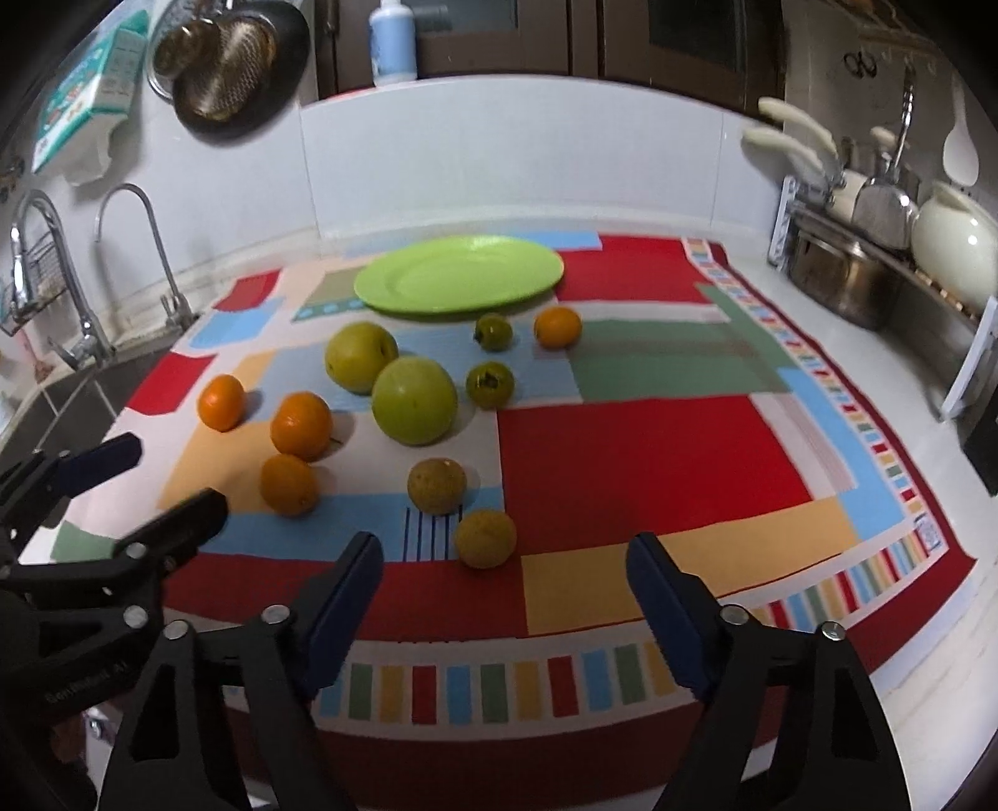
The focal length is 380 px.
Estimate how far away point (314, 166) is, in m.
0.381
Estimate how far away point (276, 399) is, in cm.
25.5
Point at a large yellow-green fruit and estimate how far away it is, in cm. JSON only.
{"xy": [362, 347], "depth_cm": 22.8}
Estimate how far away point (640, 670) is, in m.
0.124
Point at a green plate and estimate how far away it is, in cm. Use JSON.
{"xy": [452, 274], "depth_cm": 39.5}
